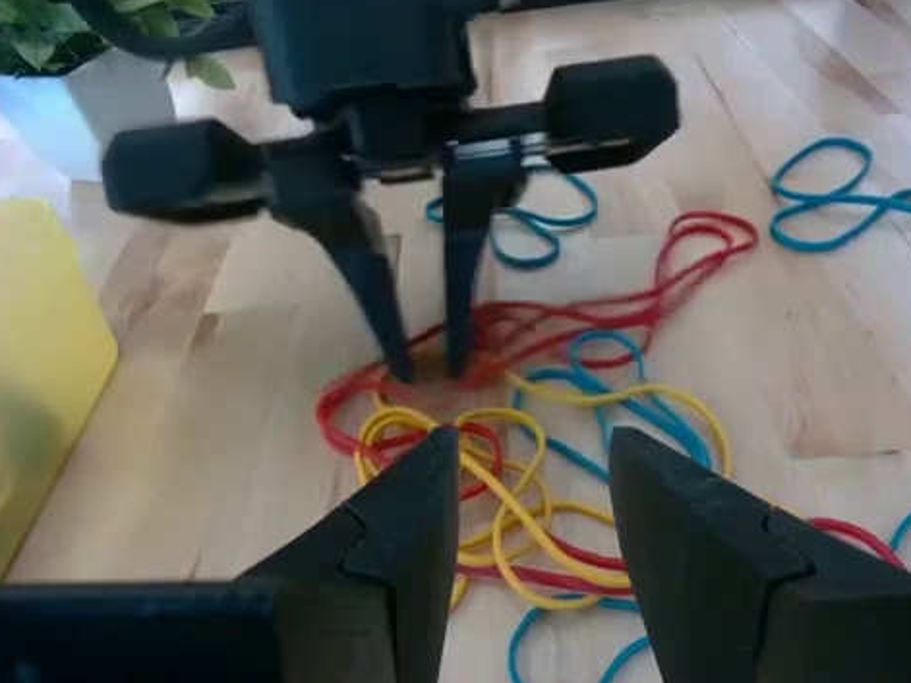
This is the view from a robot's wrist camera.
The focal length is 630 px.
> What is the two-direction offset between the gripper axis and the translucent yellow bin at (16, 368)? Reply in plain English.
Go 16.1 centimetres left and 2.1 centimetres down.
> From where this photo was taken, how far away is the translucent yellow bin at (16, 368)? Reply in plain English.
Somewhere near 20.2 centimetres.
